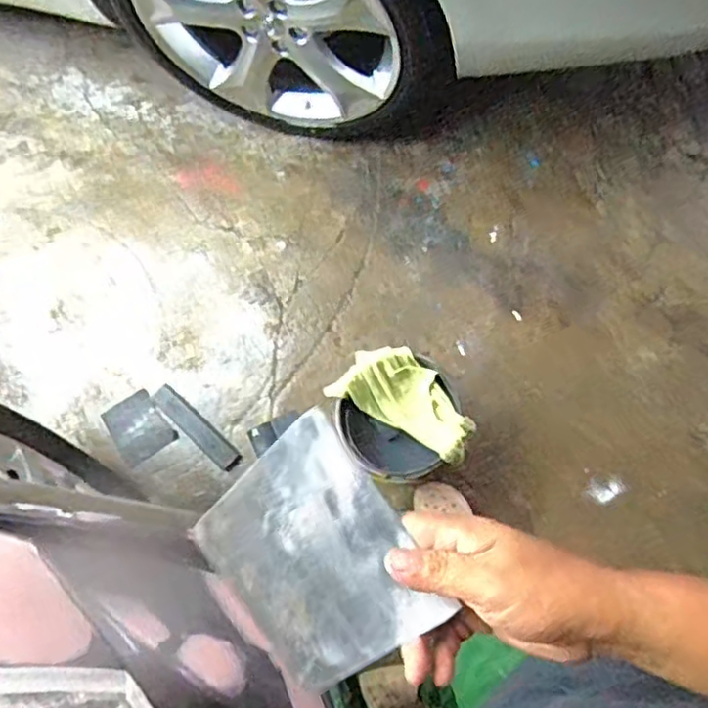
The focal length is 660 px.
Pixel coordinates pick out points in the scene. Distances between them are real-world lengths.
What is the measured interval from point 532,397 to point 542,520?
0.269m

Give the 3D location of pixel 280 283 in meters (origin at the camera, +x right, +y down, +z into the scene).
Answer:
(-0.171, -0.167, 1.567)

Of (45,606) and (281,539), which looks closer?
(281,539)

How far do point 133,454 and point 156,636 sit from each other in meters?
0.969

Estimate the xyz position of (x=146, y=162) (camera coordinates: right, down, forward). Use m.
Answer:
(-0.513, -0.475, 1.676)

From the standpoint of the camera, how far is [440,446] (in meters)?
1.208

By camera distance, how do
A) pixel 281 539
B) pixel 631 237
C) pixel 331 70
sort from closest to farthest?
pixel 281 539 → pixel 331 70 → pixel 631 237

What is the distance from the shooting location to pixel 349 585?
1.269 ft

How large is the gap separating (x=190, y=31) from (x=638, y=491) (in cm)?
137.2

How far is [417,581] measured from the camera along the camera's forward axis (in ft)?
1.210

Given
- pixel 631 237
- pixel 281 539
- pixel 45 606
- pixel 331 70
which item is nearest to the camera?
pixel 281 539

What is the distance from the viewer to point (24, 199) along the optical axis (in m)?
1.679

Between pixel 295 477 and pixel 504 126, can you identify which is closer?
pixel 295 477

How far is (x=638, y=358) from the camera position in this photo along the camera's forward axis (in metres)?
1.475

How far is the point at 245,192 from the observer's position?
5.361ft

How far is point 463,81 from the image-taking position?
159.7 cm

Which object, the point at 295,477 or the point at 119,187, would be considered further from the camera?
the point at 119,187

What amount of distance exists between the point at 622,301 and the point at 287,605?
1.342m

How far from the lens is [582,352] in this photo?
1.497 m

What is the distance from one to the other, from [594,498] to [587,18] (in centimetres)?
112.5

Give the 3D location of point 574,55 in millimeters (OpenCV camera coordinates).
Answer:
(553, -749, 1611)

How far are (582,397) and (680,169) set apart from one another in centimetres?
65.0

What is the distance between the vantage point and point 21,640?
51.6 centimetres
